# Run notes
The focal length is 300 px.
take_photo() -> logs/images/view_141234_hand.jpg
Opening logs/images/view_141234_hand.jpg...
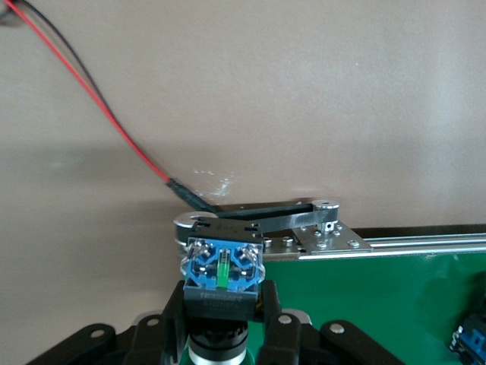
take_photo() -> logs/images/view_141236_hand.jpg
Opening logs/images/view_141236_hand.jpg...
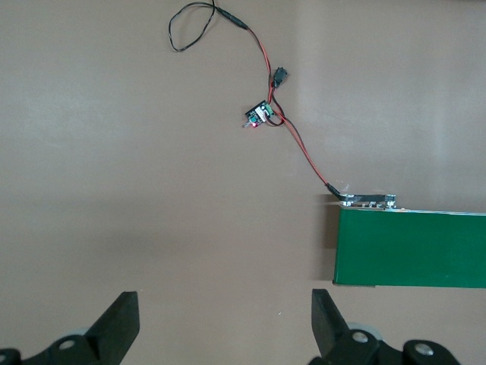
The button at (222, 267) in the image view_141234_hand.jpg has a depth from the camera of 12.8 cm.
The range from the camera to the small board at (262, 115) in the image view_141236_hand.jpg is 58.9 cm.
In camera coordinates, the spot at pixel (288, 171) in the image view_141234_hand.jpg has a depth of 25.7 cm.
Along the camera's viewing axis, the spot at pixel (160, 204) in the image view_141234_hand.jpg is 25.0 cm out.
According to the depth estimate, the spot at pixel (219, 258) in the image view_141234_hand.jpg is 12.8 cm from the camera.
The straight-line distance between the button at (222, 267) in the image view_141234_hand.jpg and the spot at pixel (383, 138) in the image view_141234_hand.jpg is 20.2 cm.
